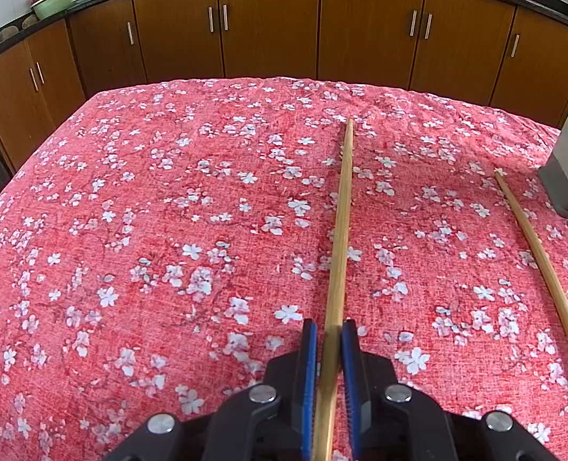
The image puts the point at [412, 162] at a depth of 20 centimeters.
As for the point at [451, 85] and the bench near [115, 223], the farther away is the point at [451, 85].
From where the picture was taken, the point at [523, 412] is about 9 centimeters away.
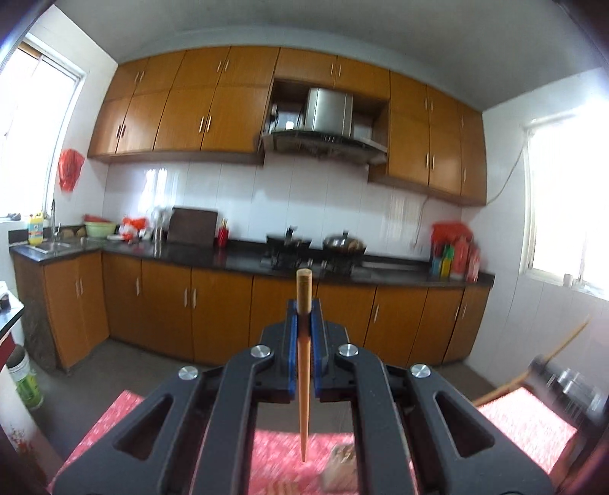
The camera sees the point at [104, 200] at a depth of 167 centimeters.
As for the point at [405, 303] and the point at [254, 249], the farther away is the point at [254, 249].
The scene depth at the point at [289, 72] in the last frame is 137 centimeters.
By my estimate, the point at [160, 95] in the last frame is 128 centimeters from the camera.
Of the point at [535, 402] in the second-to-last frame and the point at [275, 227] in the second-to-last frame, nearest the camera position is the point at [535, 402] in the second-to-last frame.
